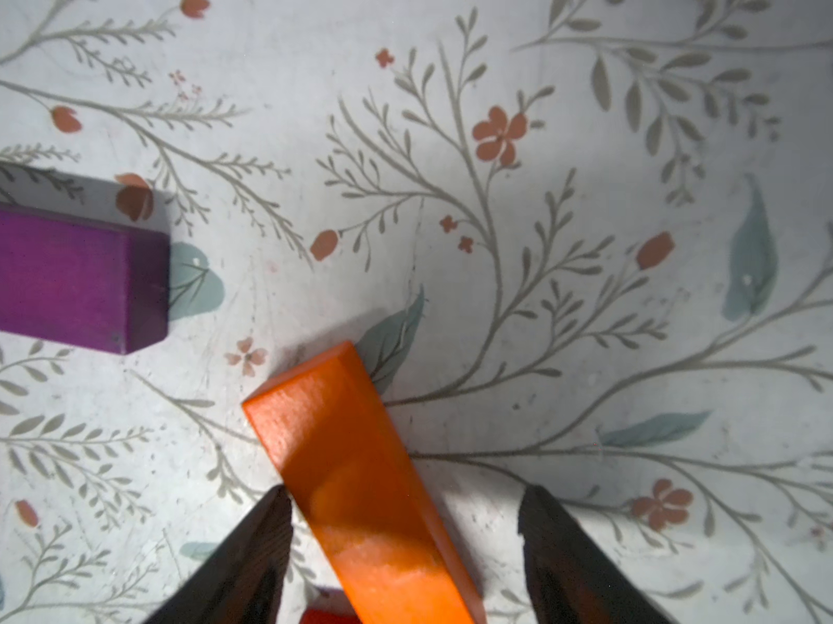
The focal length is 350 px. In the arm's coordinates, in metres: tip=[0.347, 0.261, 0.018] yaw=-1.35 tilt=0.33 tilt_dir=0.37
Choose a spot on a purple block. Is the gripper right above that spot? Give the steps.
Purple block: at (28, 271)
Going straight down, the gripper lands at: (412, 505)
Error right in the picture ≈ -0.092 m
Error up in the picture ≈ 0.059 m
Picture right, in the arm's axes = (cos(yaw), sin(yaw)) = (cos(-1.35), sin(-1.35)) = (0.219, -0.976)
Picture up, in the arm's axes = (-sin(yaw), cos(yaw)) = (0.976, 0.219)
Move = error right × picture right + error up × picture up = -0.092 × (0.219, -0.976) + 0.059 × (0.976, 0.219) = (0.037, 0.103) m
Target = tip + move = (0.347, 0.261) + (0.037, 0.103) = (0.384, 0.364) m
Length of the move = √(0.037² + 0.103²) = 0.109 m
Lined up (within 0.02 m)? 0.109 ≥ 0.02, so no
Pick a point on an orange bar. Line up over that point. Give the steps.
Orange bar: at (316, 414)
Going straight down, the gripper lands at: (412, 505)
Error right in the picture ≈ -0.023 m
Error up in the picture ≈ 0.027 m
Picture right, in the arm's axes = (cos(yaw), sin(yaw)) = (cos(-1.35), sin(-1.35)) = (0.219, -0.976)
Picture up, in the arm's axes = (-sin(yaw), cos(yaw)) = (0.976, 0.219)
Move = error right × picture right + error up × picture up = -0.023 × (0.219, -0.976) + 0.027 × (0.976, 0.219) = (0.021, 0.028) m
Target = tip + move = (0.347, 0.261) + (0.021, 0.028) = (0.368, 0.289) m
Length of the move = √(0.021² + 0.028²) = 0.035 m
Lined up before the move (within 0.02 m)? 0.035 ≥ 0.02, so no
